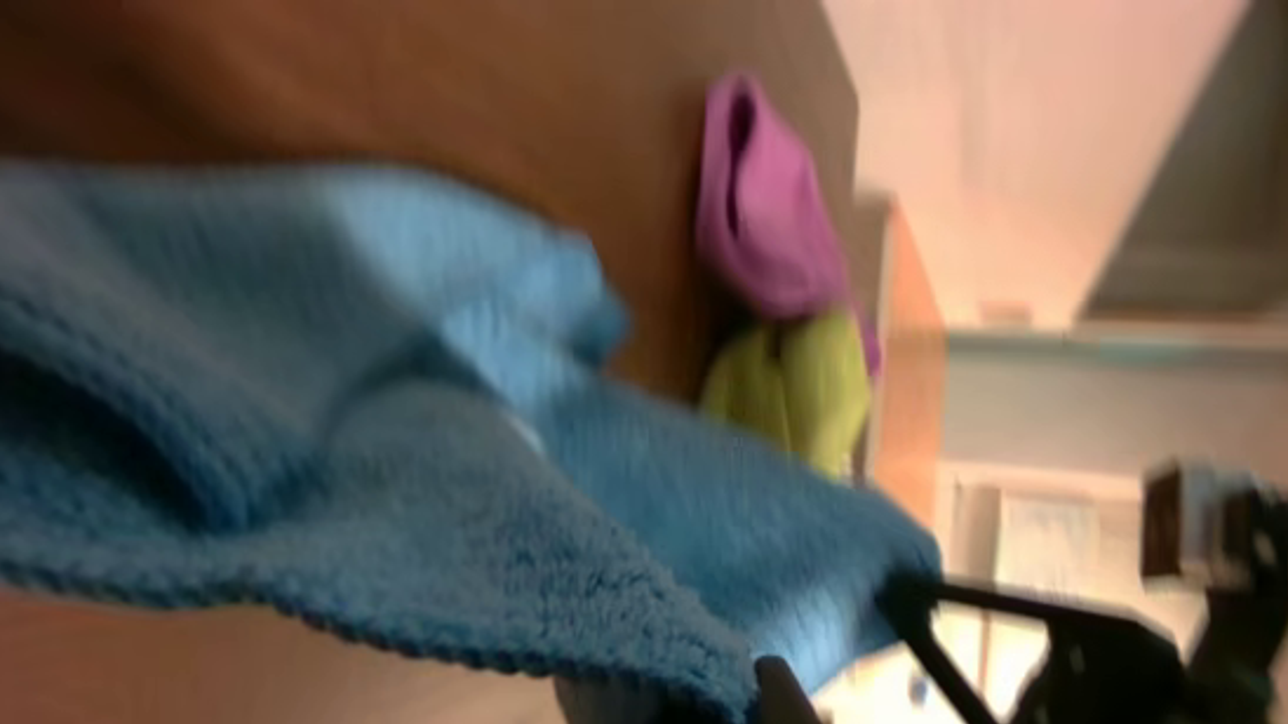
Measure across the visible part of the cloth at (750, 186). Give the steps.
True size ≈ 15.2 cm
Opposite edges: (716, 82), (793, 319)
Size in pixels = √((793 − 716)² + (319 − 82)²) = 249 px
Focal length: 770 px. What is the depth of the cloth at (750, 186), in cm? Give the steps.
Depth = focal length × true size / size in pixels = 770 × 15.2 / 249 = 47.0 cm
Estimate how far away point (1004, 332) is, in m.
2.27
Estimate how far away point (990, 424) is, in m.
2.45
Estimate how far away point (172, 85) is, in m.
0.17
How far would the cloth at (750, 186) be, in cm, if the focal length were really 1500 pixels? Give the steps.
Depth = focal length × true size / size in pixels = 1500 × 15.2 / 249 = 91.6 cm
